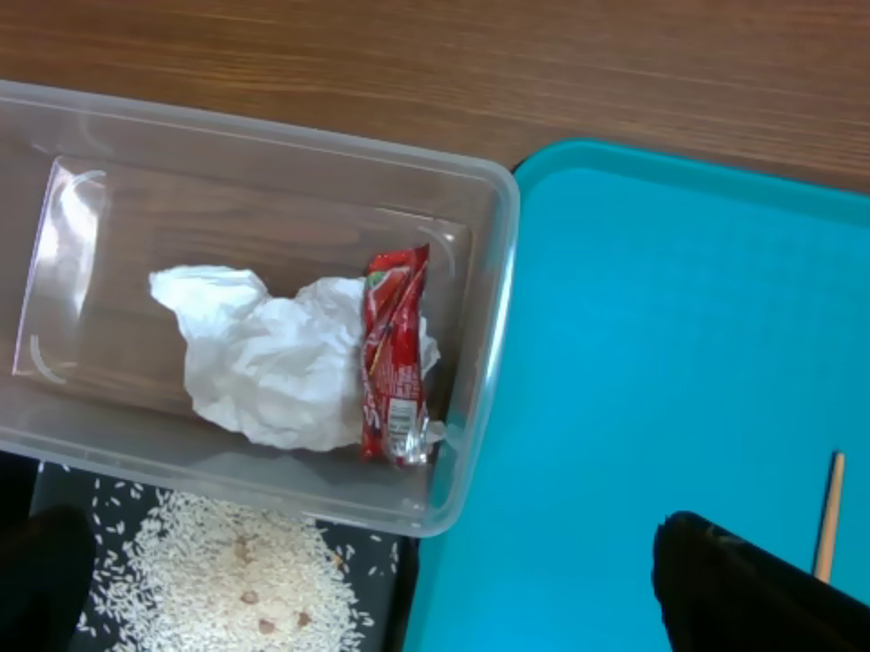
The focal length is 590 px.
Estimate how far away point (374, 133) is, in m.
0.39
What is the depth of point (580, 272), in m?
0.38
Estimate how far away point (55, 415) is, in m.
0.36
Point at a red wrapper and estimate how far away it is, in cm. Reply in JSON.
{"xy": [397, 270], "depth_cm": 36.0}
